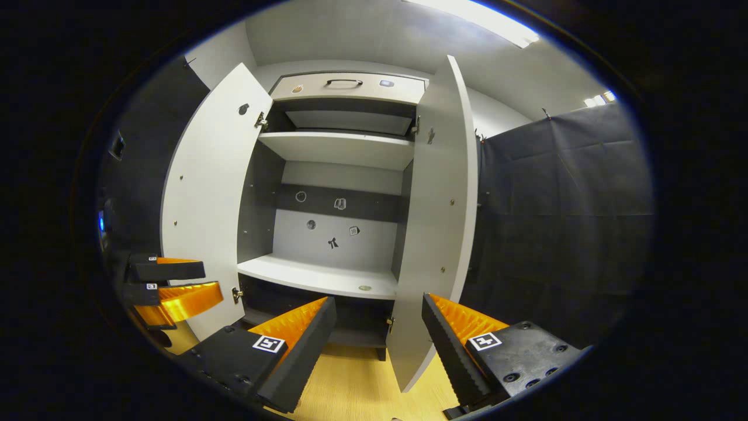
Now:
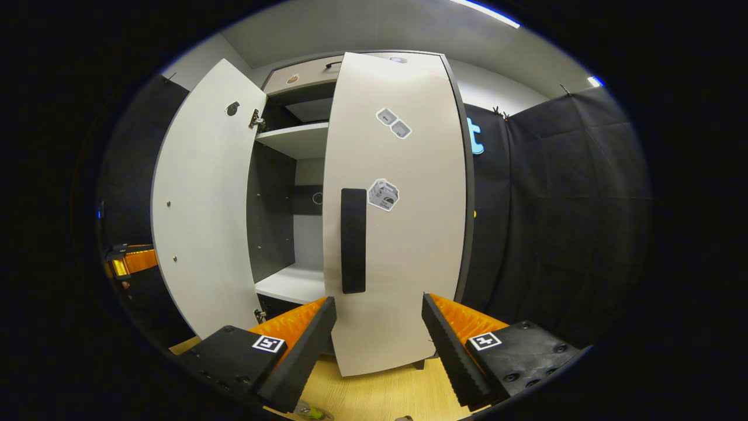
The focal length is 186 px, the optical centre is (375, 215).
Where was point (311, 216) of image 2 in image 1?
[293, 212]
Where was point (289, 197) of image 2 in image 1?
[275, 193]
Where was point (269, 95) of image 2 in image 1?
[274, 100]
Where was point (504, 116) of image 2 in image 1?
[481, 138]
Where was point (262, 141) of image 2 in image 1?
[262, 140]
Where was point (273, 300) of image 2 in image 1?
[252, 280]
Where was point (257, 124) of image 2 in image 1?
[261, 125]
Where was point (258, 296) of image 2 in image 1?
[238, 275]
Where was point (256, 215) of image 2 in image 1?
[247, 204]
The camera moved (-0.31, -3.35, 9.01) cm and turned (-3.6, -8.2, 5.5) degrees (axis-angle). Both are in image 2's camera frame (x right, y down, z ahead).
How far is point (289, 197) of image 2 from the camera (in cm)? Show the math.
Match in image 1: (275, 193)
Lens distortion: too large to triangulate
Depth ≈ 56.5 cm
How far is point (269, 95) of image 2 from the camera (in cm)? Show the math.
Match in image 1: (274, 100)
Lens distortion: too large to triangulate
Depth ≈ 34.9 cm
